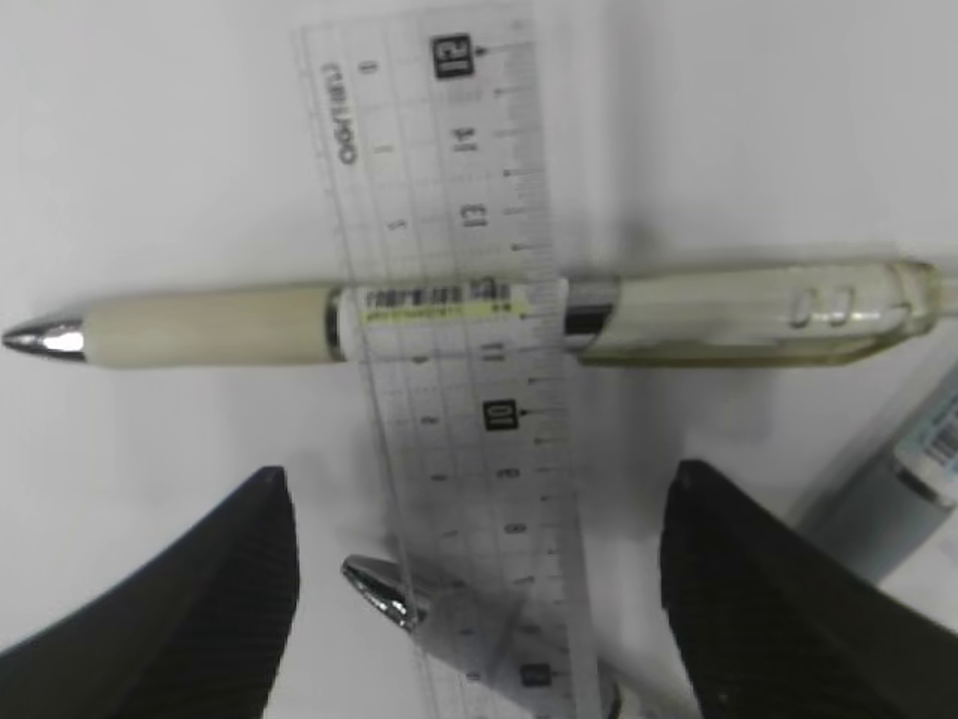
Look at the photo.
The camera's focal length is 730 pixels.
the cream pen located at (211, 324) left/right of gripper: Left.
